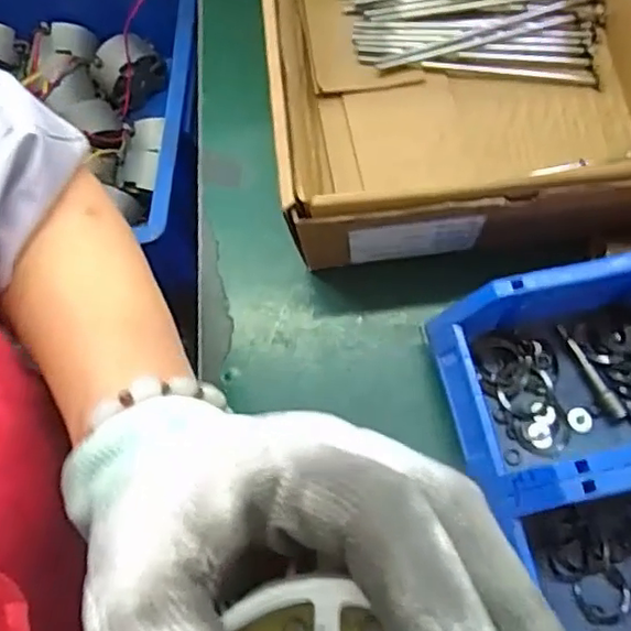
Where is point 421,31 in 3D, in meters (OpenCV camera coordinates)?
(0.081, -0.218, 0.474)

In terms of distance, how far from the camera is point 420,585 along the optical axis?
13.4 centimetres

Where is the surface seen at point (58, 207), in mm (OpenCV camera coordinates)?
(-114, -50, 293)

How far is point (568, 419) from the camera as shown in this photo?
405 millimetres

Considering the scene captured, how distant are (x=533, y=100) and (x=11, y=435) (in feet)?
1.288

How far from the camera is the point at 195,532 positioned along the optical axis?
17.3 centimetres

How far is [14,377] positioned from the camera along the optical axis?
26.4 centimetres

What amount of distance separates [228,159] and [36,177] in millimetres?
207

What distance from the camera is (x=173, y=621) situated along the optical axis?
13.9cm

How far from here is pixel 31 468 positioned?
0.847ft

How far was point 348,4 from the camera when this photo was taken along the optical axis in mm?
486

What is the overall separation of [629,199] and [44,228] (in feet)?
1.028

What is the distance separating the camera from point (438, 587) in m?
0.134

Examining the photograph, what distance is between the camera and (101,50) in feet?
2.451

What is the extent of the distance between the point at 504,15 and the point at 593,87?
0.286ft

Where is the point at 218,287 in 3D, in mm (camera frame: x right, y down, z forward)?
(-67, -22, 467)
